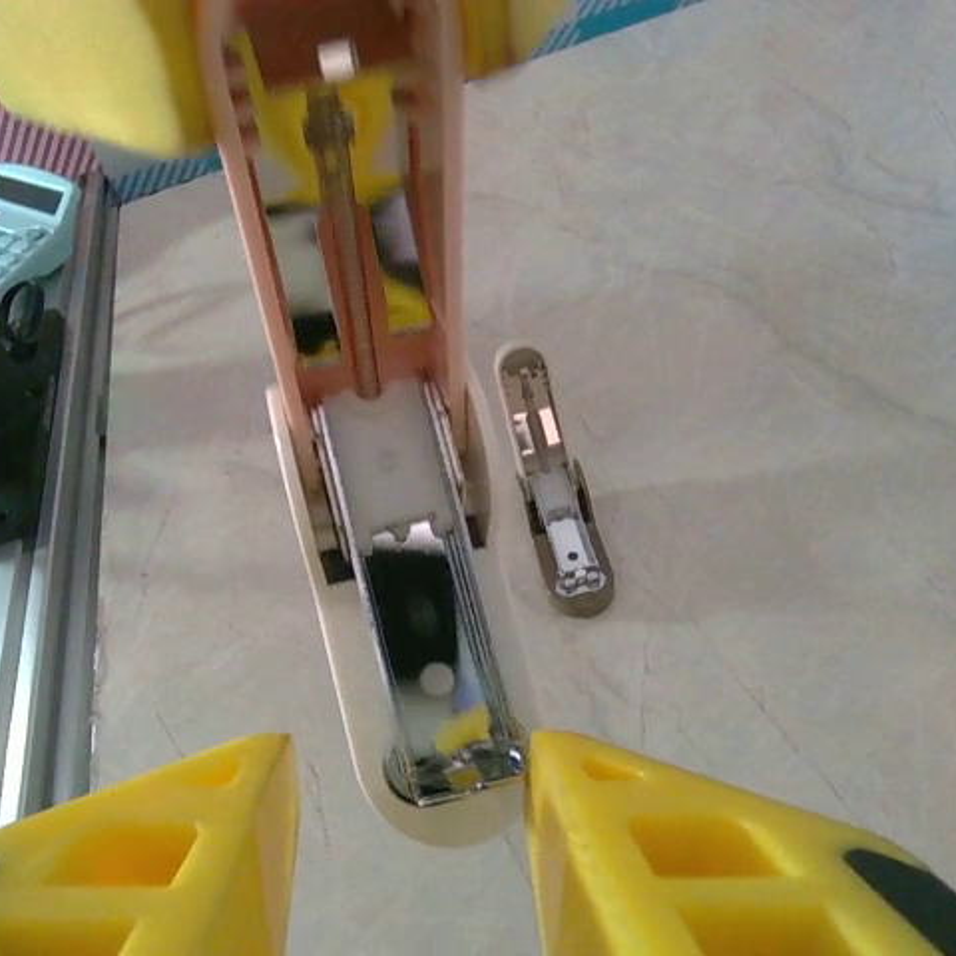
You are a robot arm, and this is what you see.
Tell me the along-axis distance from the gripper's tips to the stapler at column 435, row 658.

1.6 cm.

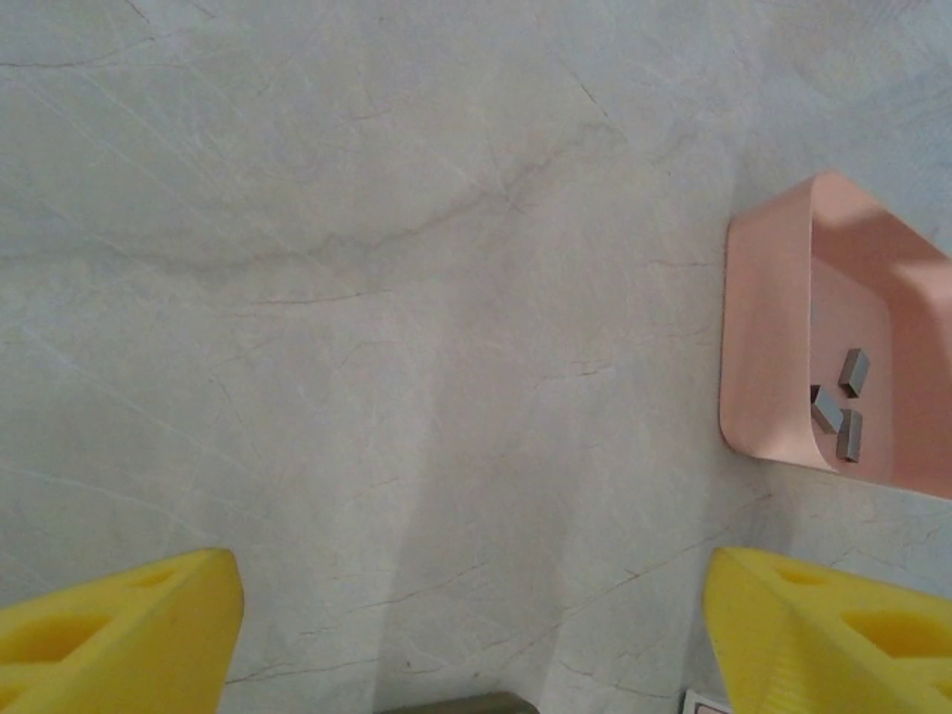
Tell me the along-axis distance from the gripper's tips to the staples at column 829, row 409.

18.9 cm.

